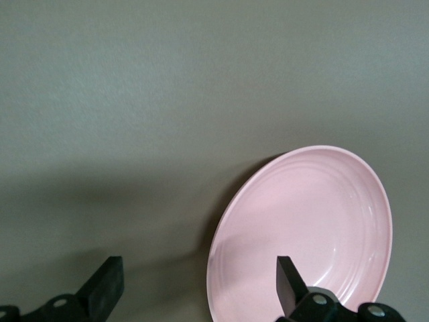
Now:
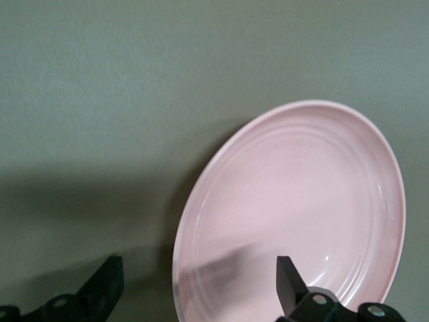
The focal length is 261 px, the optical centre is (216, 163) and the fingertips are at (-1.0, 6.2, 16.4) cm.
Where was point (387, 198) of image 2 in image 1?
[376, 218]
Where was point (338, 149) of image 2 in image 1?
[336, 178]
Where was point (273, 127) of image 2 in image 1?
[281, 166]
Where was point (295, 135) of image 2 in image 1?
[300, 169]
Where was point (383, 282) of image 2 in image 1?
[376, 281]
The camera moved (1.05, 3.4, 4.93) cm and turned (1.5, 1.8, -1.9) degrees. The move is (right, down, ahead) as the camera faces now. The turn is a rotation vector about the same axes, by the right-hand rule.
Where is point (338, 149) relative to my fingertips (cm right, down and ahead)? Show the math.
Match in image 1: (336, 178)
Lens distortion: small
With the camera's turn undone = (336, 178) rotated by (-1.5, -1.8, 1.9) degrees = (326, 188)
Disparity in y = 188 − 149 = 39 px
Pixels from centre = 188 − 163 = 25 px
Depth = (focal length × move down − pixels from centre × move ahead) ÷ disparity = (261 × 3.4 − 25 × 4.93) ÷ 39 = (887.4 − 123.25) ÷ 39 = 764.15 ÷ 39 = 19.6 cm
Right of the camera = (x − centre x) × depth ÷ focal length = (338 − 216) × 19.6 ÷ 261 = 9.2 cm
Down from the camera = (y − centre y) × depth ÷ focal length = (149 − 163) × 19.6 ÷ 261 = -1.1 cm
From the fingertips = (right, down, depth) − fingertips = (9.2, -1.1, 19.6) − (-1.0, 6.2, 16.4) = (10.2, -7.3, 3.2) cm
If I closed now, would that point be between the fingertips? no
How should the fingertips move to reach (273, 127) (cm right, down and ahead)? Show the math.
Match in image 1: (281, 166)
Lens distortion: small
With the camera's turn undone = (281, 166) rotated by (-1.5, -1.8, 1.9) degrees = (272, 175)
Disparity in y = 175 − 127 = 48 px
Pixels from centre = 175 − 163 = 12 px
Depth = (focal length × move down − pixels from centre × move ahead) ÷ disparity = (261 × 3.4 − 12 × 4.93) ÷ 48 = (887.4 − 59.16) ÷ 48 = 828.24 ÷ 48 = 17.3 cm
Right of the camera = (x − centre x) × depth ÷ focal length = (273 − 216) × 17.3 ÷ 261 = 3.8 cm
Down from the camera = (y − centre y) × depth ÷ focal length = (127 − 163) × 17.3 ÷ 261 = -2.4 cm
From the fingertips = (right, down, depth) − fingertips = (3.8, -2.4, 17.3) − (-1.0, 6.2, 16.4) = (4.8, -8.6, 0.9) cm
If I closed now, would that point be between the fingertips? no
